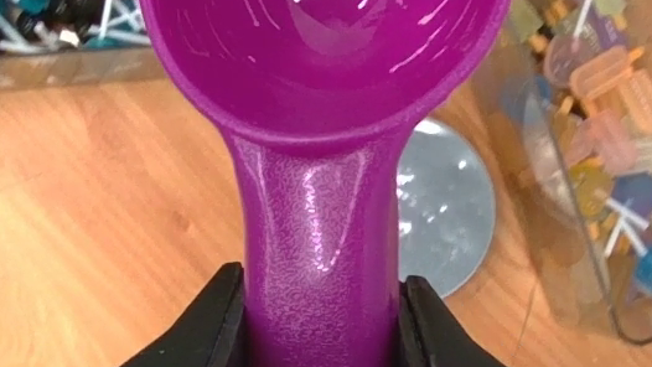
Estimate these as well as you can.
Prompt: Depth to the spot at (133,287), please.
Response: I'd estimate 34.2 centimeters.

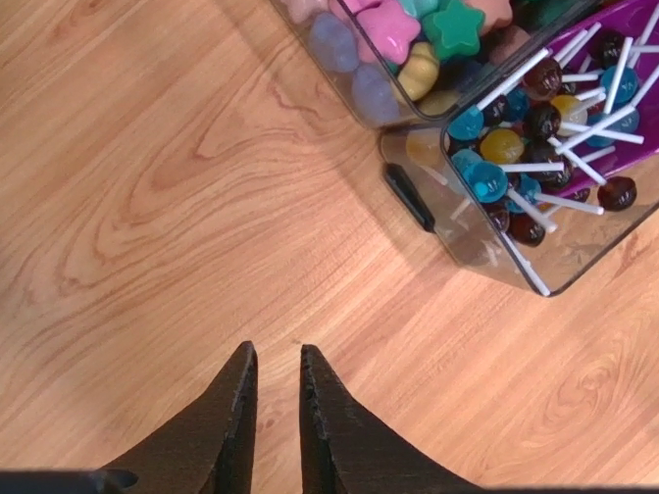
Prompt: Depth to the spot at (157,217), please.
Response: I'd estimate 25.5 centimeters.

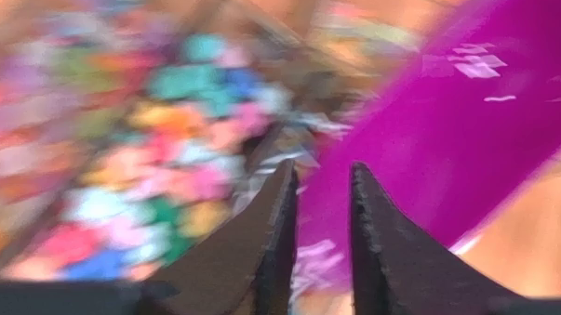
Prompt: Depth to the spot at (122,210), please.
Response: I'd estimate 36.0 centimeters.

